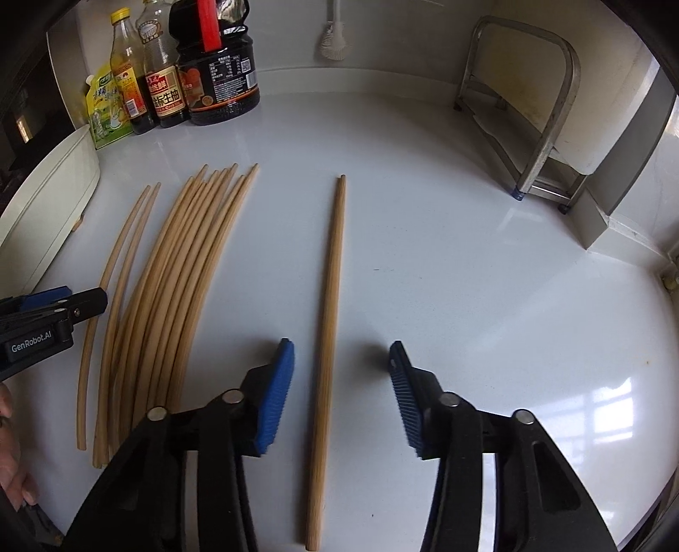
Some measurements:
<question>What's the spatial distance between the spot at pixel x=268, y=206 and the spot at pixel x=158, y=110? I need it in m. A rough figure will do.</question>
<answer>0.30 meters</answer>
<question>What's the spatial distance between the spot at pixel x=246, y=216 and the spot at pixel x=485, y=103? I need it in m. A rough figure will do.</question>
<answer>0.38 meters</answer>
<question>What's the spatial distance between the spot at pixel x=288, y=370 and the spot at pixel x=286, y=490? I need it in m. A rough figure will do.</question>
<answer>0.06 meters</answer>
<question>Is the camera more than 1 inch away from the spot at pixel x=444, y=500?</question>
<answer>Yes</answer>
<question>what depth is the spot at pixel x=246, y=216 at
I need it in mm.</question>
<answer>170 millimeters</answer>
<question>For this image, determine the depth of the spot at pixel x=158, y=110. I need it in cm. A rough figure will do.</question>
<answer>24 centimeters</answer>
